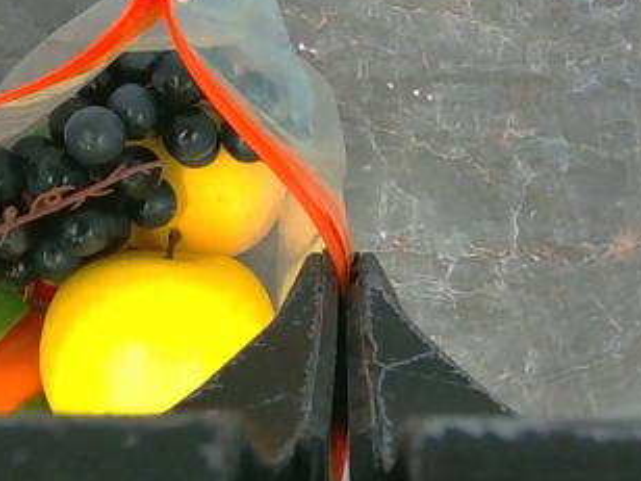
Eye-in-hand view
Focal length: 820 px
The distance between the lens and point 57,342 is 26 cm.
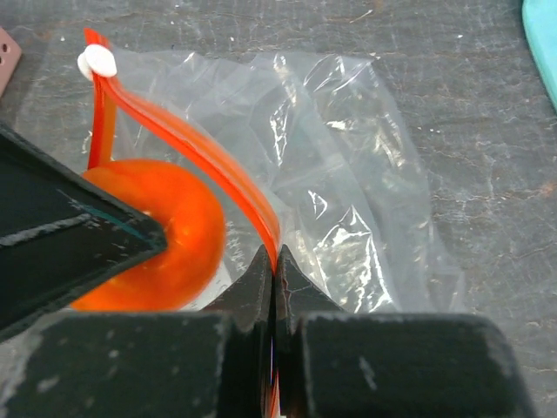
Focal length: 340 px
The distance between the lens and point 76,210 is 11 cm.
